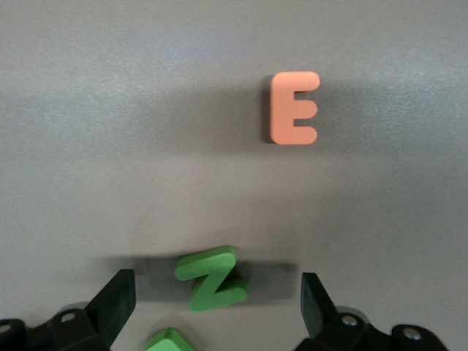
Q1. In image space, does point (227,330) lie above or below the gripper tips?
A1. below

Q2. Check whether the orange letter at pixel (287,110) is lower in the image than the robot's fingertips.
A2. no

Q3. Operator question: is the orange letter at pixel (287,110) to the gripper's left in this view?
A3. no

